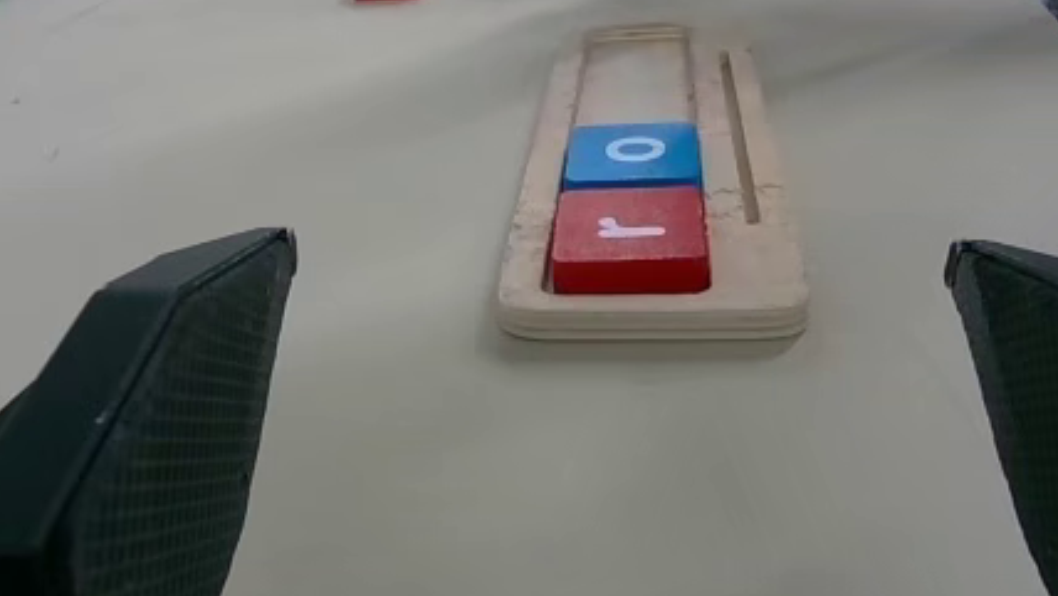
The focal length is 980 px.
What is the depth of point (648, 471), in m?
0.15
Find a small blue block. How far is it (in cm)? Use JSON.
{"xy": [611, 154], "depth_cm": 22.7}
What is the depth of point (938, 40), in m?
0.30
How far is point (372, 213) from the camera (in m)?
0.23
